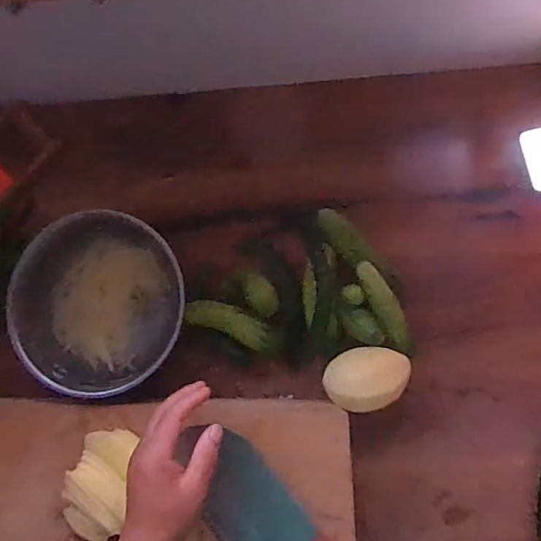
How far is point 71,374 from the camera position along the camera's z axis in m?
0.55

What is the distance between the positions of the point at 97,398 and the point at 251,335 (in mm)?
185

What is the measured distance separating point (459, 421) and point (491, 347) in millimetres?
93

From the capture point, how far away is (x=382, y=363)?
1.634 ft

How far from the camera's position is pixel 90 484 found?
0.48 m

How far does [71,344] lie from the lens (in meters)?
0.56

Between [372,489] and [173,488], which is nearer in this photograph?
[173,488]

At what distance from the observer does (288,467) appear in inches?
19.71

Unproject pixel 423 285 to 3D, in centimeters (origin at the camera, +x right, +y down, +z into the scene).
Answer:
(18.4, 1.7, 57.2)

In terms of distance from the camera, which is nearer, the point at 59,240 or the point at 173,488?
the point at 173,488

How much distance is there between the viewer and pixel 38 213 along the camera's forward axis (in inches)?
24.62

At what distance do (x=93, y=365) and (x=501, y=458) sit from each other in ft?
1.57

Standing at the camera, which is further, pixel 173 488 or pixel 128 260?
pixel 128 260

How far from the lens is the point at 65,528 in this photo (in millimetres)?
527

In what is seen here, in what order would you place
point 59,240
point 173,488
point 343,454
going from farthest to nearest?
point 59,240, point 343,454, point 173,488

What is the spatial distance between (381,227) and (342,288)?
0.10 meters

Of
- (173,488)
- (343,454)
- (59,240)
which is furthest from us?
(59,240)

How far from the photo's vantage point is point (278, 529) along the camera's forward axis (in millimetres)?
490

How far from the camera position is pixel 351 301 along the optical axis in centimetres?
53.2

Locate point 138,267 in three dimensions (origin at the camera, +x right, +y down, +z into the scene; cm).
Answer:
(-16.0, -0.4, 56.5)

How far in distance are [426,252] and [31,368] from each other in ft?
1.57

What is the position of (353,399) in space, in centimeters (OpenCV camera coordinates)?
(8.7, 13.6, 50.3)

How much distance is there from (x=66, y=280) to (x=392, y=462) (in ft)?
1.45
